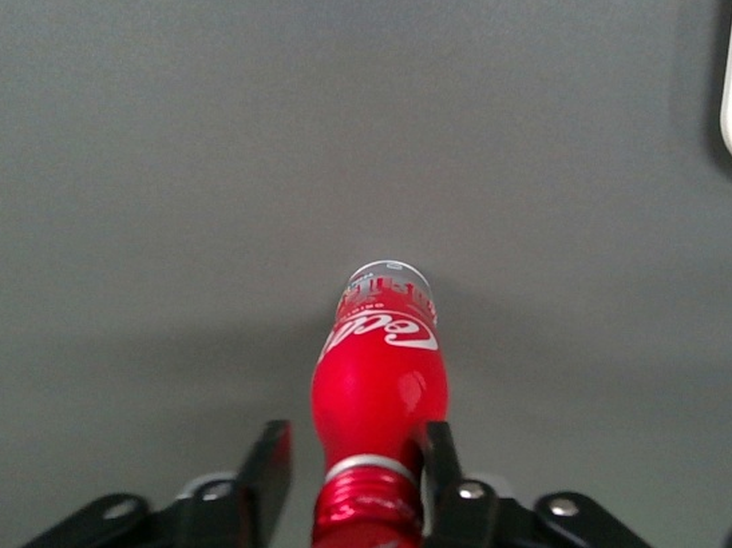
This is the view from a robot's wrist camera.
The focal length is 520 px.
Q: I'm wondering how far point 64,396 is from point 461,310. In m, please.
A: about 0.245 meters
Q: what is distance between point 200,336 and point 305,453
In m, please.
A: about 0.097 meters
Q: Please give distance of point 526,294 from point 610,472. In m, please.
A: about 0.132 meters
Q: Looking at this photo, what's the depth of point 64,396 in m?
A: about 0.318 meters
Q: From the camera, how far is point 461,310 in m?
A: about 0.292 meters
